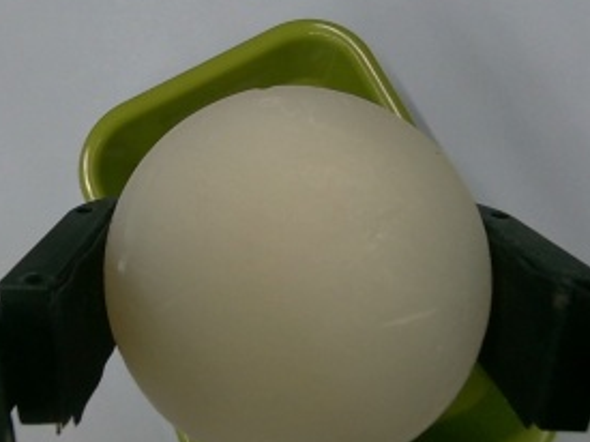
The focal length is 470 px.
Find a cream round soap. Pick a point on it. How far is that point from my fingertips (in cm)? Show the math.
Where the fingertips would meet: pixel (274, 217), depth ≈ 11.2 cm
Cream round soap: pixel (299, 262), depth ≈ 6.8 cm
Ahead = object depth − fingertip depth = 6.8 − 11.2 = -4.4 cm
Right of the fingertips ≈ 0.0 cm
Down from the fingertips ≈ 0.4 cm
Straight-line distance = √(ahead² + right² + down²) = √((-4.4)² + 0.0² + 0.4²) = 4.4 cm
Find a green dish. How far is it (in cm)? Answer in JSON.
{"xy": [310, 52], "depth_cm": 13.9}
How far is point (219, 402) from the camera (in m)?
0.071
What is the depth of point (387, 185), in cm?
7.0
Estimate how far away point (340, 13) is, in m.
0.175
